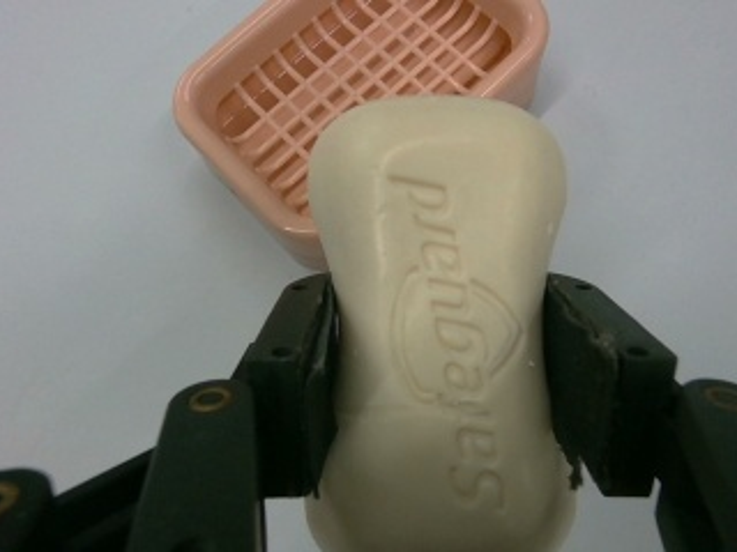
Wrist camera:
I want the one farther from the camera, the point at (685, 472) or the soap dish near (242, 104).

The soap dish near (242, 104)

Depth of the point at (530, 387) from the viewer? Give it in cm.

8.4cm

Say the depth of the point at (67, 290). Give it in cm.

19.8cm

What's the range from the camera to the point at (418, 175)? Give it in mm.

86mm

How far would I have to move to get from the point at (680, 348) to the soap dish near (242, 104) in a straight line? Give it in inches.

7.1in

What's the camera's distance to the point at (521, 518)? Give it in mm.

79mm

